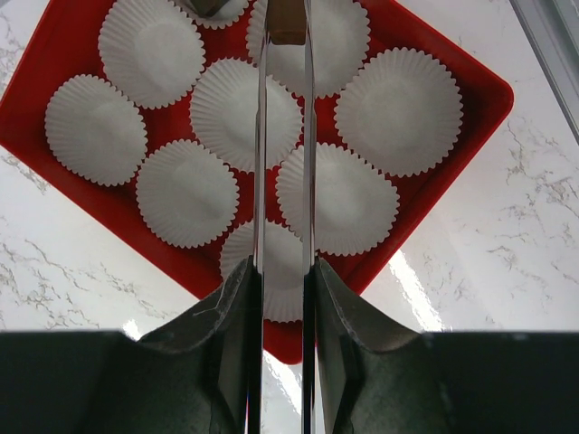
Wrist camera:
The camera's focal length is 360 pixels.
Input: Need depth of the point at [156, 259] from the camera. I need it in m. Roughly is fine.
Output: About 0.22 metres.
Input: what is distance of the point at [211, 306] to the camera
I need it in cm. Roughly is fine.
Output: About 9 centimetres.
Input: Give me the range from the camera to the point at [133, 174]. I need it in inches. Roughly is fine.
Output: About 10 inches.
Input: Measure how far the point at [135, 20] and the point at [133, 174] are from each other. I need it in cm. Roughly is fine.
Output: About 10 centimetres.
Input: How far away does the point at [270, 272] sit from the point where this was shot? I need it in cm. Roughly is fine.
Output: About 24 centimetres.
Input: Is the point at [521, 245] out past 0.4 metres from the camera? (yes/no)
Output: No.
